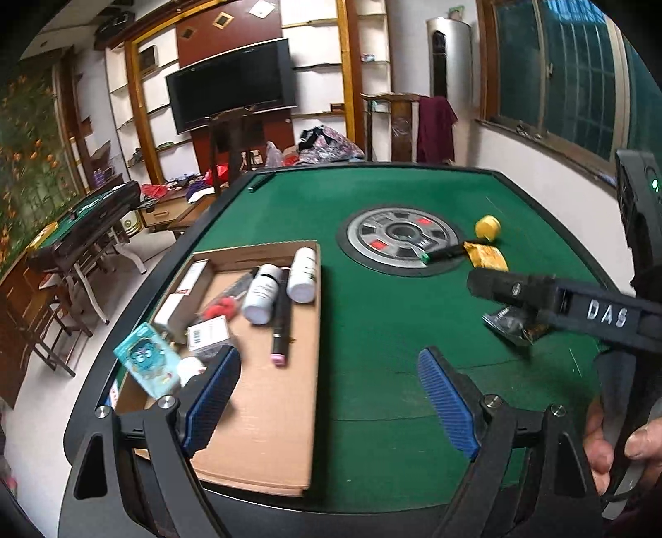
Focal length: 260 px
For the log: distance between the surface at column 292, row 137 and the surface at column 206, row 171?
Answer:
approx. 0.98 metres
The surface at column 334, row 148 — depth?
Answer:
approx. 1.75 metres
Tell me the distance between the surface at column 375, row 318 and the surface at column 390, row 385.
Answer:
approx. 0.08 metres
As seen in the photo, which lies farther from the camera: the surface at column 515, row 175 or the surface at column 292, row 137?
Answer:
the surface at column 292, row 137
